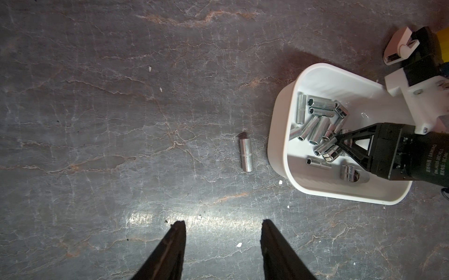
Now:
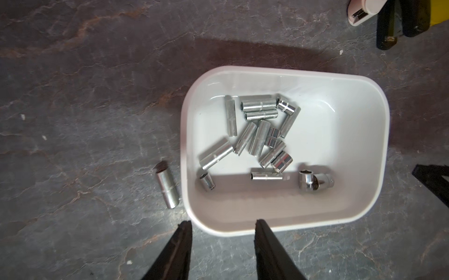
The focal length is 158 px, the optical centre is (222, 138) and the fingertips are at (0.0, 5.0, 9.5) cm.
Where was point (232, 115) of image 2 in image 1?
[303, 107]
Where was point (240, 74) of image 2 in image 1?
[329, 72]
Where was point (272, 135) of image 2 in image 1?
[330, 129]
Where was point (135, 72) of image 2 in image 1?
[238, 57]
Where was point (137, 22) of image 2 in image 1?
[247, 22]
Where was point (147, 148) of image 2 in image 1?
[235, 118]
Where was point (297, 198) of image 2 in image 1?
[339, 186]
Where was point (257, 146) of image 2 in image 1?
[317, 136]
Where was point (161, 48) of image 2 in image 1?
[260, 45]
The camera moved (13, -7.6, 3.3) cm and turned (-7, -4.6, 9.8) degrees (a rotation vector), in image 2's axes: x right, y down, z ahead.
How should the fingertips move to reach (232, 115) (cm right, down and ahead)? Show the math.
Same point in image 1: (303, 107)
Lens distortion: small
Corrected for the turn = (303, 107) rotated by (7, 4.6, -9.8) degrees = (314, 69)
Shift in x = 314 - 232 = 82 px
Pixels from centre = 314 - 222 = 92 px
Depth = (focal length * move right - pixels from centre * move ahead) / shift = (158 * 13 - 92 * 3.3) / 82 = (2054 - 303.6) / 82 = 1750.4 / 82 = 21.3 cm
Right of the camera = (x - centre x) * depth / focal length = (232 - 222) * 21.3 / 158 = 1.3 cm
Down from the camera = (y - centre y) * depth / focal length = (115 - 138) * 21.3 / 158 = -3.1 cm
Offset = (right, down, depth) - fingertips = (1.3, -3.1, 21.3) - (0.0, 5.0, 9.5) = (1.3, -8.1, 11.8) cm
Would closing now pinch that exact spot? no
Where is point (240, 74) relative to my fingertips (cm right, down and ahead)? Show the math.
Same point in image 1: (329, 72)
Lens distortion: small
Corrected for the turn = (329, 72) rotated by (7, 4.6, -9.8) degrees = (341, 22)
Shift in x = 341 - 240 = 101 px
Pixels from centre = 341 - 222 = 119 px
Depth = (focal length * move right - pixels from centre * move ahead) / shift = (158 * 13 - 119 * 3.3) / 101 = (2054 - 392.7) / 101 = 1661.3 / 101 = 16.4 cm
Right of the camera ~ 1.8 cm
Down from the camera ~ -6.3 cm
Offset = (right, down, depth) - fingertips = (1.8, -6.3, 16.4) - (0.0, 5.0, 9.5) = (1.8, -11.3, 6.9) cm
Would closing now pinch that exact spot? no
